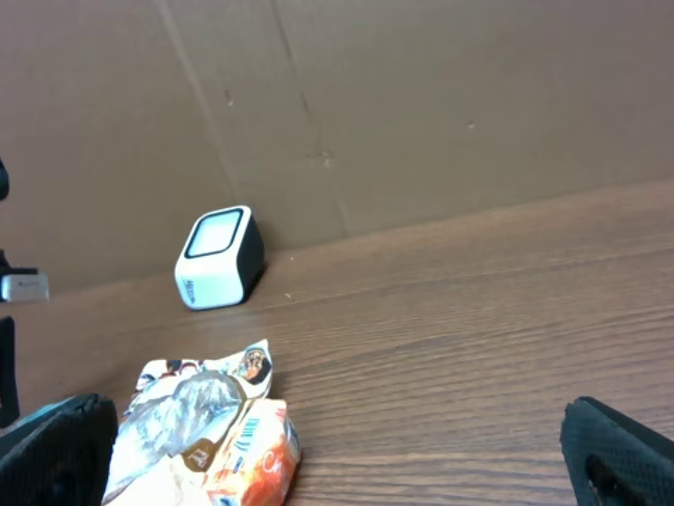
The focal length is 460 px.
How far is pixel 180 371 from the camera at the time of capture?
414 millimetres

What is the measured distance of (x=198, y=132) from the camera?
2.099 ft

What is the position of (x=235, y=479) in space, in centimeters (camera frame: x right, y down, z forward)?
(-6.0, 13.4, 26.9)

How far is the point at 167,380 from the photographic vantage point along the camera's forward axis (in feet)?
1.337

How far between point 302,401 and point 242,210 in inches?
12.51

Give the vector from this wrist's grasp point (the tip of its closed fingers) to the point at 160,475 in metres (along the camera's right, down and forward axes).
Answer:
(-0.119, 0.114, 0.211)

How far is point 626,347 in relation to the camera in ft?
1.074

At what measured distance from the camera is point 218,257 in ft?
1.850

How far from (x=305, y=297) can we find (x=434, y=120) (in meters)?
0.272

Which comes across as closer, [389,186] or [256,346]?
[256,346]

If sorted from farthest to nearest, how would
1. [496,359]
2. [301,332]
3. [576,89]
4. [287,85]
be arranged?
1. [287,85]
2. [576,89]
3. [301,332]
4. [496,359]

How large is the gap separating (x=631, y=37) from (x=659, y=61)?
0.139 feet

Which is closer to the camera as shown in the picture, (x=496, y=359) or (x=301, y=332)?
(x=496, y=359)

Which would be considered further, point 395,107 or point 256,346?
point 395,107

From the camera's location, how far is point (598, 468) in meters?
0.082

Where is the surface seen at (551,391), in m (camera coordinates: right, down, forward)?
(0.150, 0.097, 0.314)

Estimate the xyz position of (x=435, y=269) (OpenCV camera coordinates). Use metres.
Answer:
(0.111, 0.018, 0.508)

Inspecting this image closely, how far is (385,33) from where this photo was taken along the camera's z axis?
1.743 feet

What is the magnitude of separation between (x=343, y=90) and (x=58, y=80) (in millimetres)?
411

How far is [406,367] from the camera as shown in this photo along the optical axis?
38.0 cm

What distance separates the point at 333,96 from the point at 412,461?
441 millimetres

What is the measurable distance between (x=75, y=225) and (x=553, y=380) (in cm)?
75.4

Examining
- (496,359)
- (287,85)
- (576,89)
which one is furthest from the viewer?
(287,85)

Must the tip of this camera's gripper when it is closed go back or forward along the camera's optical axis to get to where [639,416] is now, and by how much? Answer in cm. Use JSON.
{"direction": "forward", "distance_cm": 18.1}

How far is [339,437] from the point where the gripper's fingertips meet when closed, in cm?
26.1

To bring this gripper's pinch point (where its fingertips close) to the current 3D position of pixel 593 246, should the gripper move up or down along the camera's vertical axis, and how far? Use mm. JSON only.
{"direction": "up", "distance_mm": 41}

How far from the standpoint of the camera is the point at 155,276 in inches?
29.88
